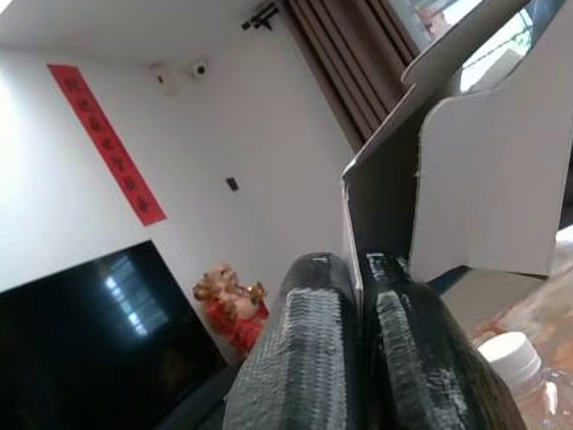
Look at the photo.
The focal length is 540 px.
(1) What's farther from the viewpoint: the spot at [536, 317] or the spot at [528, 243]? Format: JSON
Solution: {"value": "spot at [536, 317]"}
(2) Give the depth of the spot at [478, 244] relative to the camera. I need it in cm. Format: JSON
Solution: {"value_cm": 10.1}
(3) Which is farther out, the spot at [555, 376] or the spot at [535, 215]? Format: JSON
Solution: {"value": "spot at [555, 376]"}
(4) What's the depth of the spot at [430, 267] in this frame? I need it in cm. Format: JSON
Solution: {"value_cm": 9.9}
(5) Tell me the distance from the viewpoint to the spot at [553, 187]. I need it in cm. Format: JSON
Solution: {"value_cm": 10.2}
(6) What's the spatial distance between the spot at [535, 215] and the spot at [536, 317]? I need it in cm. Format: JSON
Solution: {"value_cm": 56.7}
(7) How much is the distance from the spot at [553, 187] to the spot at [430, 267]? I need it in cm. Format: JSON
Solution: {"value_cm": 3.0}
